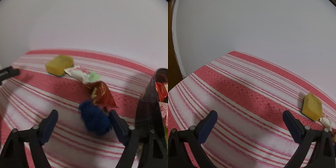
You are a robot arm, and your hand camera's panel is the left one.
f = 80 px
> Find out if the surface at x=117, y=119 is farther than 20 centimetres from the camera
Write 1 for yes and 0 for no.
0
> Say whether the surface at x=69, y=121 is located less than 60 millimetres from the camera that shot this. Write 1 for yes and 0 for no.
0
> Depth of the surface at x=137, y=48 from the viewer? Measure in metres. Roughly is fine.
0.24 metres
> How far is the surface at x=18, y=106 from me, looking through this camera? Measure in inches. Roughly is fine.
5 inches
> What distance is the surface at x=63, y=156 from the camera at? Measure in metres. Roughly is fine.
0.08 metres
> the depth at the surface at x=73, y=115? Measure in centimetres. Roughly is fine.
13 centimetres
